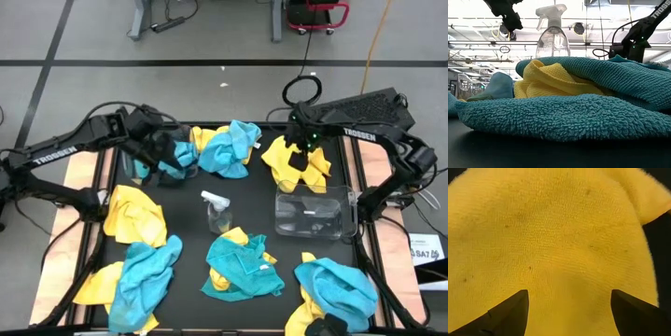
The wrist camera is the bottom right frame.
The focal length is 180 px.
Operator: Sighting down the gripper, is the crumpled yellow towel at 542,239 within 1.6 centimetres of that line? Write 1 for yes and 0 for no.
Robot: 0
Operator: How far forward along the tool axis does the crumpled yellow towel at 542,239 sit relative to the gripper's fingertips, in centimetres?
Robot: 2.6 centimetres
